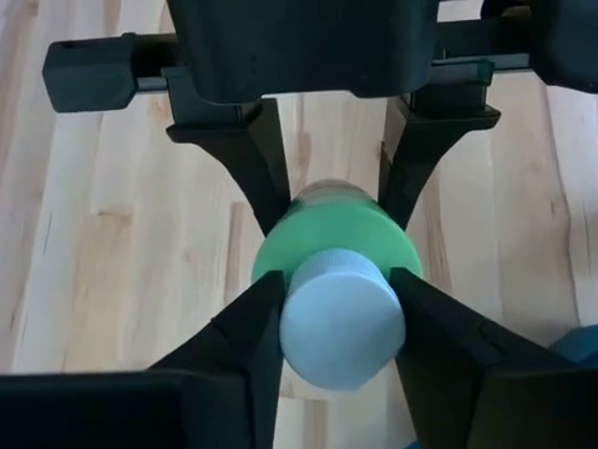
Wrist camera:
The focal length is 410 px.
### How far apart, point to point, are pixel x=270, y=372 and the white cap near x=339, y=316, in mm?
The actual distance between pixel x=270, y=372 and the white cap near x=339, y=316 is close to 19mm.

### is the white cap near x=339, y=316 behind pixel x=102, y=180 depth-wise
No

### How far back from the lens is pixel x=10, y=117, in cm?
The camera is separated from pixel x=10, y=117 by 39.5cm.

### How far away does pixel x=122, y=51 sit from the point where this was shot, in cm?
Pixel x=122, y=51 appears at a camera distance of 12.5cm.

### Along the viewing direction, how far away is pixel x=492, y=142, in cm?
The camera is separated from pixel x=492, y=142 by 33.8cm.

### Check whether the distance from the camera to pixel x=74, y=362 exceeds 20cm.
Yes

